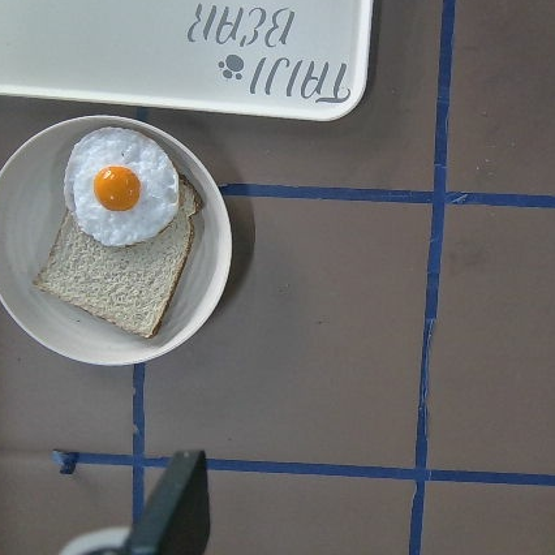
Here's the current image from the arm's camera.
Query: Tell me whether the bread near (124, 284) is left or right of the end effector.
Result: Left.
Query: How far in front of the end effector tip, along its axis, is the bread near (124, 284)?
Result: Approx. 12.9 inches.
